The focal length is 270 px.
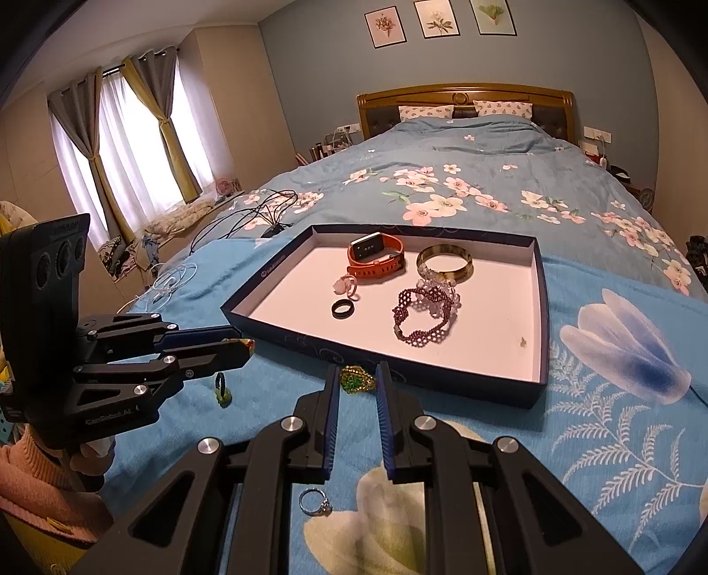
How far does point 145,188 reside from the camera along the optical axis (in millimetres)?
1693

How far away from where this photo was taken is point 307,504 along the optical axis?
135mm

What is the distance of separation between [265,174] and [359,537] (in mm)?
2912

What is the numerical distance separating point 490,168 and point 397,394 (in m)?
1.021

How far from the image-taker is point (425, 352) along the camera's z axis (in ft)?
0.681

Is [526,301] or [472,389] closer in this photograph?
[472,389]

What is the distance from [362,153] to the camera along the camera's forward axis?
1.317 m

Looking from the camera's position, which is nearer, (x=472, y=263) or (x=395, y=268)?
(x=472, y=263)

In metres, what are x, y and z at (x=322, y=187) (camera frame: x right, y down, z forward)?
(-0.131, -0.478, 1.011)

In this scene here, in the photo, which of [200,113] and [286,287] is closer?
[286,287]

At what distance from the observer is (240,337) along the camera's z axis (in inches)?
6.70

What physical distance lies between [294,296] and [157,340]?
0.179m

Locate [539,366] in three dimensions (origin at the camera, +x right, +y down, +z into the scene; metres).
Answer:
(0.129, 0.042, 0.156)

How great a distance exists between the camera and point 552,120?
1.192 metres

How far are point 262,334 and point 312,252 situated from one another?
0.166 m

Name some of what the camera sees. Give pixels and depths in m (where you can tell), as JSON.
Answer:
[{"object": "silver ring", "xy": [315, 502]}, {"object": "green-and-gold ornament", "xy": [356, 379], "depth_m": 0.133}, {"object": "bed", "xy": [465, 186]}]

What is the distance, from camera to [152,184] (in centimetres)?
176.3

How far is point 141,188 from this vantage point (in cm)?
166.5
